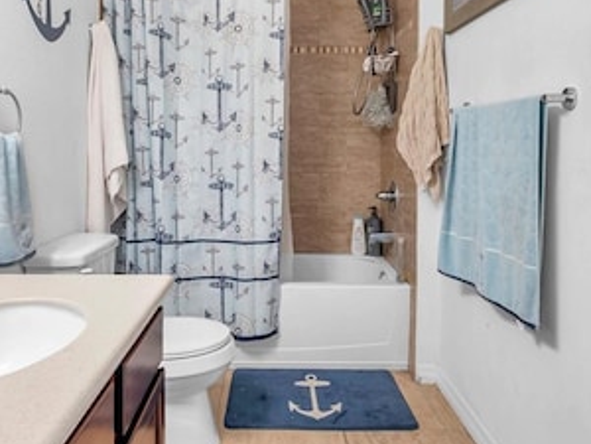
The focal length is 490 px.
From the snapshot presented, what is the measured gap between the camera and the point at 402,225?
273 centimetres

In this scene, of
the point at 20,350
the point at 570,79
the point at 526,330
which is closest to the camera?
the point at 20,350

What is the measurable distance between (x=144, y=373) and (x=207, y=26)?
1.78 m

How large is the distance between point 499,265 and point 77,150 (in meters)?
1.73

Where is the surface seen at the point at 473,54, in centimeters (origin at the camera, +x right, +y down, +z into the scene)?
(70, -68, 192)

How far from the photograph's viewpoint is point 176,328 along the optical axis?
201 centimetres

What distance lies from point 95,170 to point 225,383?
1.20 m

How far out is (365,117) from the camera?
2.93m

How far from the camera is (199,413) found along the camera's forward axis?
1.97 m

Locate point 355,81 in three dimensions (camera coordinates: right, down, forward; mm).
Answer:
(383, -924, 3119)

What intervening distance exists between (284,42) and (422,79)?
27.6 inches

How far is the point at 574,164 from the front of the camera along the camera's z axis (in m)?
1.34

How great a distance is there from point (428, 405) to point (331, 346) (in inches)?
20.4

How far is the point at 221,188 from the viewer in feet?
8.11

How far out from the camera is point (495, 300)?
168 cm

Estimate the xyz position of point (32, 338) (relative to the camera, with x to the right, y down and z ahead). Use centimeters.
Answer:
(-56, 24, 106)

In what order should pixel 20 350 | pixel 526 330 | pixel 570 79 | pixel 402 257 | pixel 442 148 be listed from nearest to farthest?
1. pixel 20 350
2. pixel 570 79
3. pixel 526 330
4. pixel 442 148
5. pixel 402 257

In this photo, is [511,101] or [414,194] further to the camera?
[414,194]

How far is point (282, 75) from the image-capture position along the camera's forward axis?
2.39 m

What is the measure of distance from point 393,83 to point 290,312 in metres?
1.38

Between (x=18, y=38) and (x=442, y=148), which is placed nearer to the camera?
(x=18, y=38)

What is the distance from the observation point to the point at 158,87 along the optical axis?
7.70 ft

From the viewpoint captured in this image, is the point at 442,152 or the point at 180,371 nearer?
the point at 180,371
